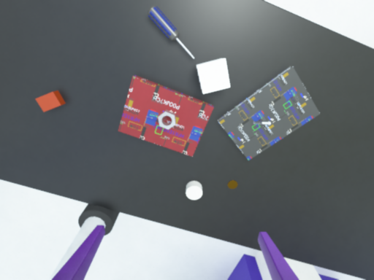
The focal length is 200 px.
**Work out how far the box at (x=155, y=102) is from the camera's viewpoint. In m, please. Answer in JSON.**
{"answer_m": 0.402}

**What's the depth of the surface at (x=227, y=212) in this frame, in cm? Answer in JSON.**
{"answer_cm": 53.1}

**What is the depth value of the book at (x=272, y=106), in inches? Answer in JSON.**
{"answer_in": 16.2}

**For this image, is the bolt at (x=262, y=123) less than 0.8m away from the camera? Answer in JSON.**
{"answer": true}

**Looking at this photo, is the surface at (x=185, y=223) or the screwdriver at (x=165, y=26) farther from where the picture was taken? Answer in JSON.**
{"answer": "surface at (x=185, y=223)"}

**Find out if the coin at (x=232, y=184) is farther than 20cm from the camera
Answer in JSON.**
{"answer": true}

